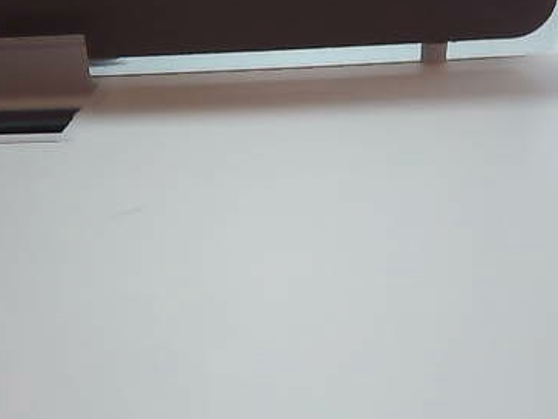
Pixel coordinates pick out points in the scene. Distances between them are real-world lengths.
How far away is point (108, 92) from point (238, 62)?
0.132m

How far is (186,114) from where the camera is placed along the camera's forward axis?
597 millimetres

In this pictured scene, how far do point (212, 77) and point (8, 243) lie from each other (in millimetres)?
304

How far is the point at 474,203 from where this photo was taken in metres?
0.436

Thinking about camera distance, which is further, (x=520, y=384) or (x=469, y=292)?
(x=469, y=292)

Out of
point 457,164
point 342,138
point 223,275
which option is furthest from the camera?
point 342,138

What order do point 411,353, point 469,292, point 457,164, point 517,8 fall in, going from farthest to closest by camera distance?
1. point 517,8
2. point 457,164
3. point 469,292
4. point 411,353

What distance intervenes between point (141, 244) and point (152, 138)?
0.160 m

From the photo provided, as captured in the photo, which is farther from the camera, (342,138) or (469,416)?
(342,138)

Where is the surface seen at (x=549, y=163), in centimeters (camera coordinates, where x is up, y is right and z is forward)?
(3.1, 18.2, 47.8)

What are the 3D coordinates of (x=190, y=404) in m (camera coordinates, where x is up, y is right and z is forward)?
(-0.085, -0.038, 0.299)

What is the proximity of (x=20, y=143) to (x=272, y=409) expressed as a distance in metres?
0.365

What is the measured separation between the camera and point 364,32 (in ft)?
2.130

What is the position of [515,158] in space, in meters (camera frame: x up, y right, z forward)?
(0.034, 0.162, 0.486)

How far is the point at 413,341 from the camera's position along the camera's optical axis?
0.328 meters

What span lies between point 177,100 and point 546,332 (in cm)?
39.7

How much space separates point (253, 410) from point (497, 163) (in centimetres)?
27.3

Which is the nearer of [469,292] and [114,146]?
[469,292]

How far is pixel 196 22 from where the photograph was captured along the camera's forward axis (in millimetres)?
651

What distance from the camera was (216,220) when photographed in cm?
43.7

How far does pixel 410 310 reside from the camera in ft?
1.142

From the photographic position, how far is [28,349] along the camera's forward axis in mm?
339

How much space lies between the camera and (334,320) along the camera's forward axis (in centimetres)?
34.5
